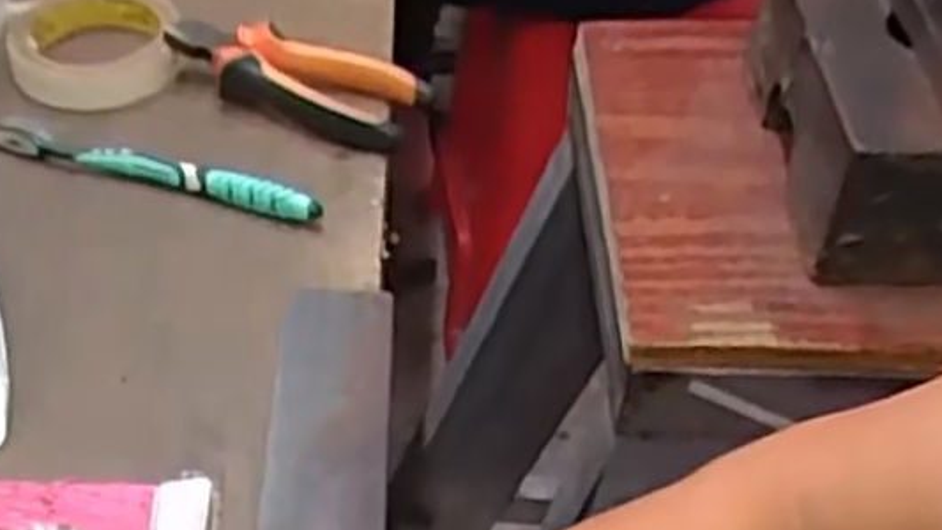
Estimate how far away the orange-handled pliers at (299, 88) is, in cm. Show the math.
Edge pixels: (164, 30), (431, 109)
Actual size parallel to the image plane ≈ 15.1 cm
Size in the image = √((431 − 164)² + (109 − 30)²) = 278 px
Focal length ≈ 1280 px
Depth = focal length × actual size ÷ size in the image = 1280 × 15.1 ÷ 278 = 69.5 cm
